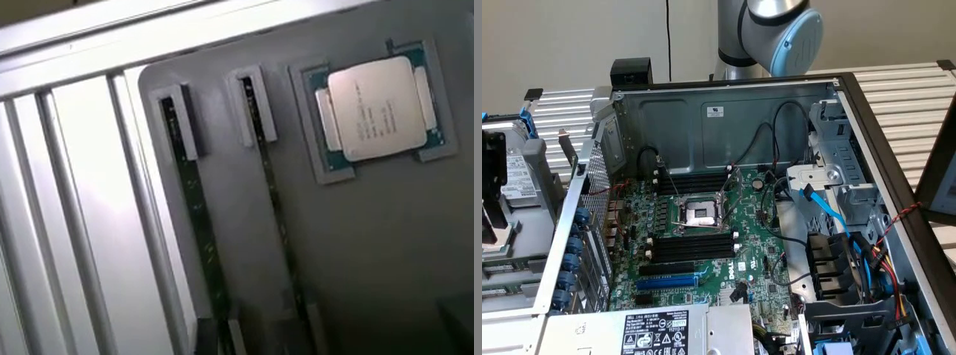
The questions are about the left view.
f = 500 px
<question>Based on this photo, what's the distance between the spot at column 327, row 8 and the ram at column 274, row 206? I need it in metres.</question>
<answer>~0.099 metres.</answer>
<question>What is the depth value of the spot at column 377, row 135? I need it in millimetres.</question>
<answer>~227 millimetres.</answer>
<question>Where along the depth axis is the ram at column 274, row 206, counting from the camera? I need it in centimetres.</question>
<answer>~24.4 centimetres.</answer>
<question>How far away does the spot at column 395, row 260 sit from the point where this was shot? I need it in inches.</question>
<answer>~9.7 inches.</answer>
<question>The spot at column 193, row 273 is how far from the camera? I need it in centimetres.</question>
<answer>~25.0 centimetres.</answer>
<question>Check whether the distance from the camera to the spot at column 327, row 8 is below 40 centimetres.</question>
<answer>Yep.</answer>
